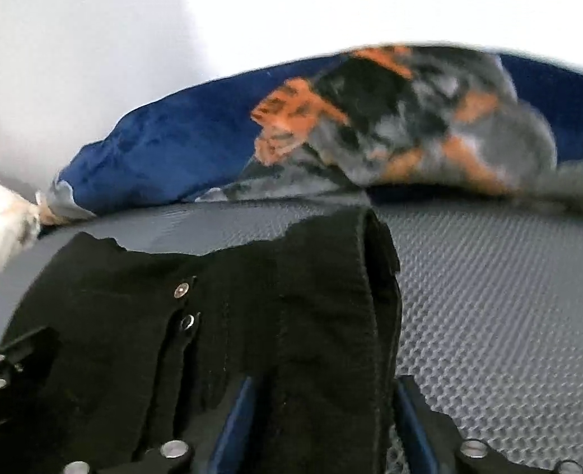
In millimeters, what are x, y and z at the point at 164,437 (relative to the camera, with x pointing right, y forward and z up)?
(-51, 110, -75)

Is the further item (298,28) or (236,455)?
(298,28)

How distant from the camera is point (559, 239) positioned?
0.19 metres

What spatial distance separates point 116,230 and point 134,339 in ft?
0.76

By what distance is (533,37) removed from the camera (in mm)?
222

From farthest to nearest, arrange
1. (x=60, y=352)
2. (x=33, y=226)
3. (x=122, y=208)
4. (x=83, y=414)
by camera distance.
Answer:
(x=33, y=226), (x=122, y=208), (x=60, y=352), (x=83, y=414)

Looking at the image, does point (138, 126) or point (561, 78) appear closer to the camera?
point (561, 78)

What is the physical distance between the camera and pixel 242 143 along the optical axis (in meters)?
0.28

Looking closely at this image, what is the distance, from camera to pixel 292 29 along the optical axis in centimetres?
30.6

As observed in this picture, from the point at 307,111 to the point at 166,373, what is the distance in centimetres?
20.4

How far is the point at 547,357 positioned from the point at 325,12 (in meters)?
0.33

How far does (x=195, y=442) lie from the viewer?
0.07 metres

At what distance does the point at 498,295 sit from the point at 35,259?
0.49 metres

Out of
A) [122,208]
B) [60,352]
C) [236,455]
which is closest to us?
[236,455]

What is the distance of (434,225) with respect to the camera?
0.23 meters

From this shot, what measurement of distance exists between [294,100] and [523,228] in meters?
0.20

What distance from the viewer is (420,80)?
221mm

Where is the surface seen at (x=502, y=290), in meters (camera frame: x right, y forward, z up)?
(0.120, 0.169, -0.027)

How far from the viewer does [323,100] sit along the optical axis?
24.6 centimetres

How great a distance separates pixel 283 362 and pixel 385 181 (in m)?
0.18

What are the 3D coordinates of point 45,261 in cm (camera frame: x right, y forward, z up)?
(-30.2, 34.3, -1.5)

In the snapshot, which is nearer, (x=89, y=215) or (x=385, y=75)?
(x=385, y=75)

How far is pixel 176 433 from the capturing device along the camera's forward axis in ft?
0.37
